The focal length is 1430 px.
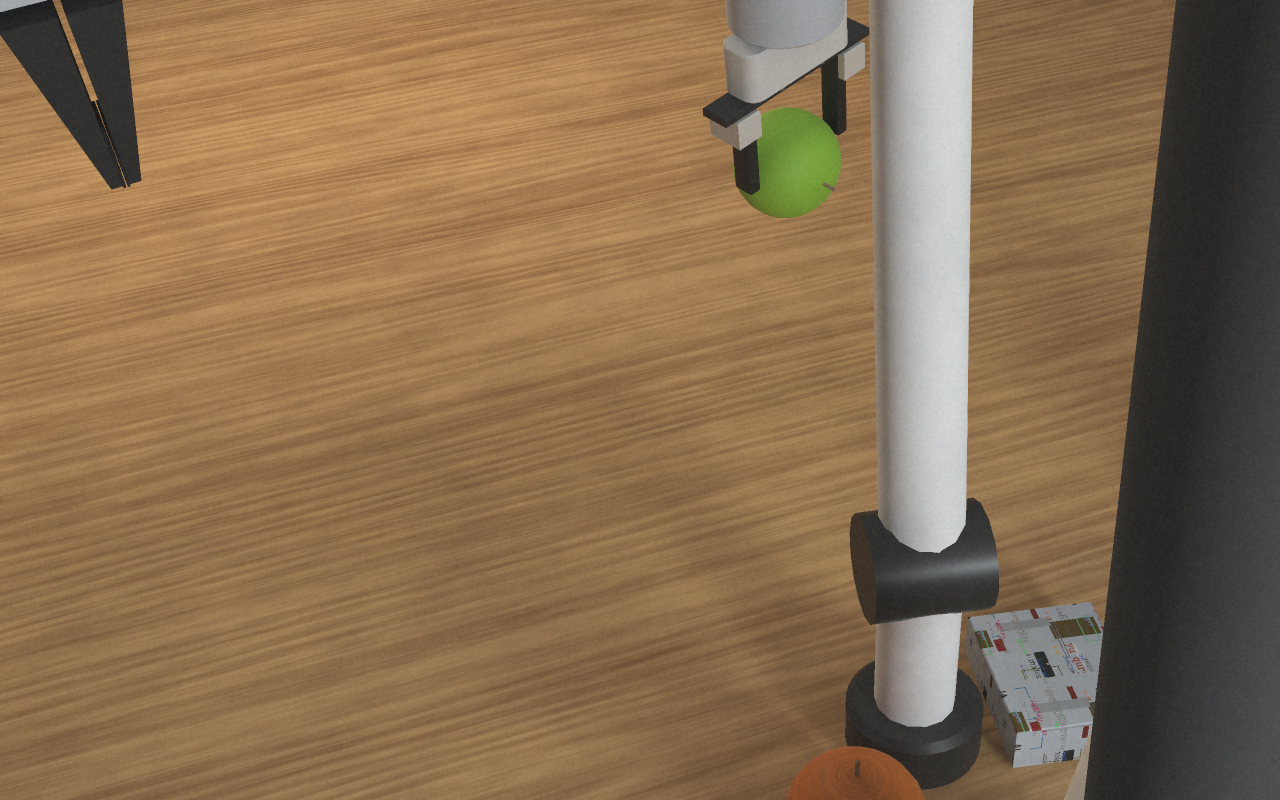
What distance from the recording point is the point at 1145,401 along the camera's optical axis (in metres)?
0.364

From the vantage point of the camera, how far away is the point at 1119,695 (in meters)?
0.418

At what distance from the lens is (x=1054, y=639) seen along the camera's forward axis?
2.597ft

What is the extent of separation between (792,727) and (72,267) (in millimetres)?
836

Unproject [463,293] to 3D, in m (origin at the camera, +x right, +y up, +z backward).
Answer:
(-0.149, 0.090, -1.203)

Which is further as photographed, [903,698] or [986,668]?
[986,668]

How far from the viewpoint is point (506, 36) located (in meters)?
1.686

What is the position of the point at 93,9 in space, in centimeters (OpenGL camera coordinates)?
(-18.7, 13.3, -48.8)

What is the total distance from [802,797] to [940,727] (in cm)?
9.7

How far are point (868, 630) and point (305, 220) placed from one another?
72.9 cm

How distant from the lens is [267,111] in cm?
155.3

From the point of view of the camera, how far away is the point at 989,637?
0.796 metres

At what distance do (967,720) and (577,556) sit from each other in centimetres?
28.4

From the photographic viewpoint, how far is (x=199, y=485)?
3.315 feet

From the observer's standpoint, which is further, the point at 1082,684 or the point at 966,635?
the point at 966,635

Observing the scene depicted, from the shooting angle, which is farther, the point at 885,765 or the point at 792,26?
the point at 792,26

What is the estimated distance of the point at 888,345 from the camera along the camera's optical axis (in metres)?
0.637

